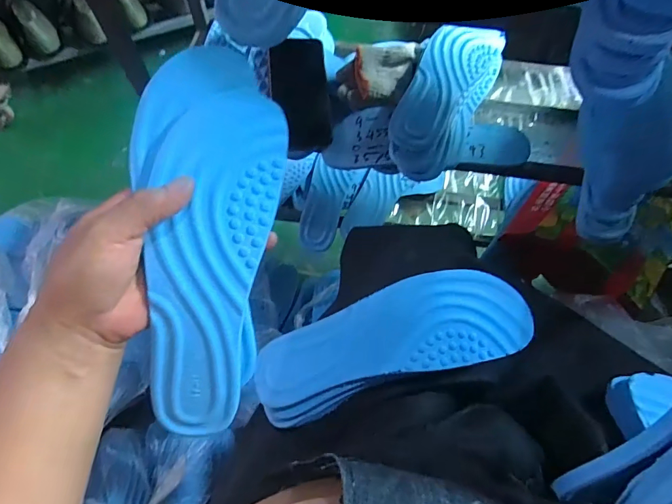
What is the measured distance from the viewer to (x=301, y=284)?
0.833 meters

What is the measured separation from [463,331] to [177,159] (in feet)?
0.895

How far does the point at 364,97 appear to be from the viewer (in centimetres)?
50.7

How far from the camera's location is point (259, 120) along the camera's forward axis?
28.5 cm

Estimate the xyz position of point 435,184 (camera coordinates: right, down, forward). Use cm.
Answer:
(17.9, -12.1, 73.0)

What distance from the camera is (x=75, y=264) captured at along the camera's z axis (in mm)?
238

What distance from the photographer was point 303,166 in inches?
28.30

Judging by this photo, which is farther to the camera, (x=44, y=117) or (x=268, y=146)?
(x=44, y=117)

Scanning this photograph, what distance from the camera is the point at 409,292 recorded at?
0.366 m

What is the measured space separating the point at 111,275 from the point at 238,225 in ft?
0.274

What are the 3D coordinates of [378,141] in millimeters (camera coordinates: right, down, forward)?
(53, -137, 499)

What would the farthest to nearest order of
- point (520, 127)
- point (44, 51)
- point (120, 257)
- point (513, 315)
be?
1. point (44, 51)
2. point (520, 127)
3. point (513, 315)
4. point (120, 257)

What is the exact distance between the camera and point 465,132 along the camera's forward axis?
509 mm

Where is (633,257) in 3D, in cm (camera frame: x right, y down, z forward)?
(40.0, 0.8, 54.6)

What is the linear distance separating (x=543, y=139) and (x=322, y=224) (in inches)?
13.70

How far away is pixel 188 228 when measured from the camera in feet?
0.889

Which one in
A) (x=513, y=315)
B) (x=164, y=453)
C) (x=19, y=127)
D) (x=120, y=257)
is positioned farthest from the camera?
(x=19, y=127)

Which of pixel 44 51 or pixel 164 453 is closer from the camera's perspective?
pixel 164 453

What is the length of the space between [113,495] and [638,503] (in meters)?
0.653

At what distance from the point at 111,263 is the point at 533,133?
51.0cm

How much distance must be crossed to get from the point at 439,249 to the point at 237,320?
0.224 meters

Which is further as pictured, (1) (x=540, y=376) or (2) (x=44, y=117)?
(2) (x=44, y=117)

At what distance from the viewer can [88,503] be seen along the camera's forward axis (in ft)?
1.916
